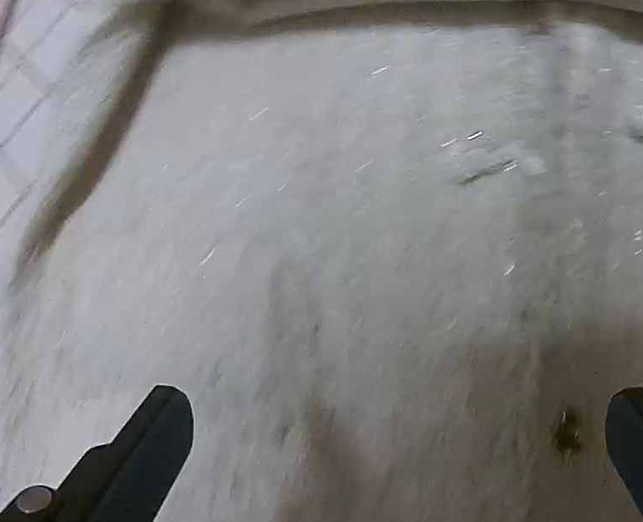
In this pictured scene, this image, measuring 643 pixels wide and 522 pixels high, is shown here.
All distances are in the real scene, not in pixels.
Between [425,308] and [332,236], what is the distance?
4.8 cm

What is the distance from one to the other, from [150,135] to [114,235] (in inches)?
2.18

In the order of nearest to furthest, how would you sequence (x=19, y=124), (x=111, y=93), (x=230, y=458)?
(x=230, y=458)
(x=111, y=93)
(x=19, y=124)

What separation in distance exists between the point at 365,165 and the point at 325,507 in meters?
0.14

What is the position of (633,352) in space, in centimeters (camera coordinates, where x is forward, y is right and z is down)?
(14.9, 10.4, 3.2)

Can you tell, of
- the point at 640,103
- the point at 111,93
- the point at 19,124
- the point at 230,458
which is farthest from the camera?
the point at 19,124

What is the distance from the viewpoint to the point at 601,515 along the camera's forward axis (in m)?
0.14

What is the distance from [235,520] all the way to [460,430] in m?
0.11

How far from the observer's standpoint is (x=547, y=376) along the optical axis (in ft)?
0.53

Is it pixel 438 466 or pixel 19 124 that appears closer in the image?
pixel 438 466

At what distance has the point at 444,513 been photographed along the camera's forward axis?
0.17 meters

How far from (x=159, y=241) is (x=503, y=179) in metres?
0.16

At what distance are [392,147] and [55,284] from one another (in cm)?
20.6

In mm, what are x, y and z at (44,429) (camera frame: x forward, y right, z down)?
(264, -167, 99)

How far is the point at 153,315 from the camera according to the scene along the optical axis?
0.780ft

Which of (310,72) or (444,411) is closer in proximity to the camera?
(444,411)

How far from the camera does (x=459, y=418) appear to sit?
0.569 ft

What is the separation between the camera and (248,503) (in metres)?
0.20

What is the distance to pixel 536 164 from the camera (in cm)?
17.5

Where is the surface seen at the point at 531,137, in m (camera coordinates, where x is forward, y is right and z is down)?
(0.175, 0.077, -0.046)

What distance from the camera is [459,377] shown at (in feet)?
0.58

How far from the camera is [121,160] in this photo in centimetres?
26.4

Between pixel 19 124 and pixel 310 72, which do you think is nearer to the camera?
pixel 310 72
